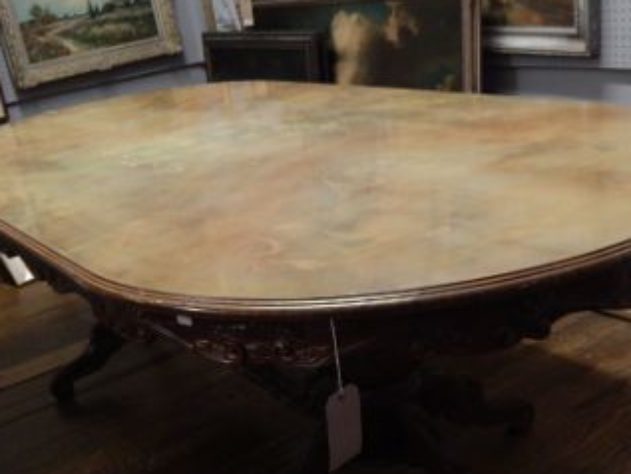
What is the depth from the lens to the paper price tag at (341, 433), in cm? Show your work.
Edge pixels: (341, 386), (346, 464)
Physical size across the line of sight ≈ 12.8 cm
Size in pixels = √((346 − 341)² + (464 − 386)²) = 78 px
Focal length ≈ 820 px
Distance from the camera = focal length × physical size ÷ size in pixels = 820 × 12.8 ÷ 78 = 134.6 cm
